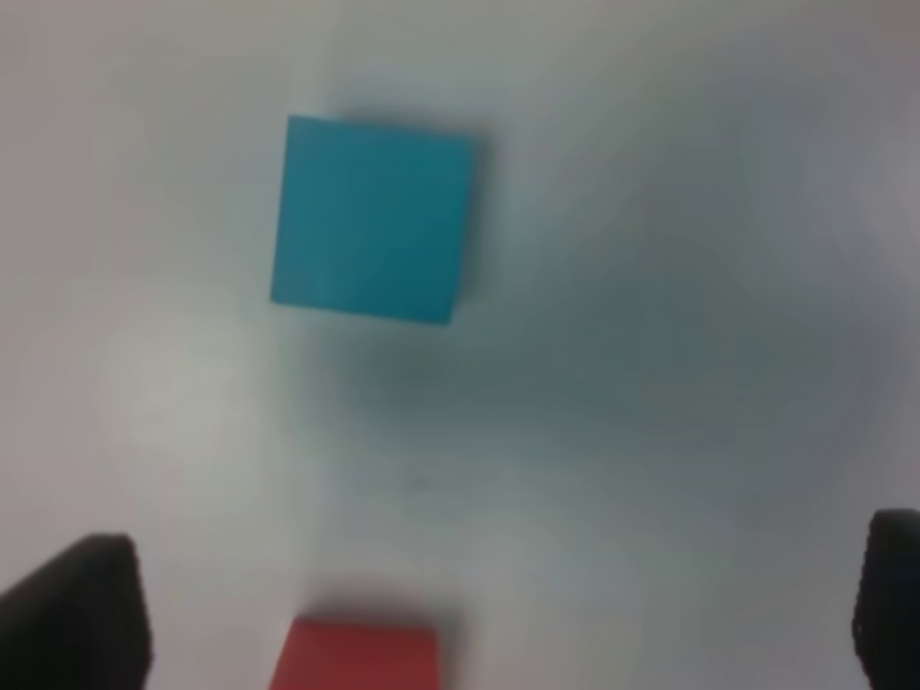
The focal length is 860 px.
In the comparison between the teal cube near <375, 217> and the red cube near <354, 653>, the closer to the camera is the teal cube.
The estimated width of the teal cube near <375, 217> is 4.0 cm.
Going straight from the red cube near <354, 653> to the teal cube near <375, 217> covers 10.8 cm.
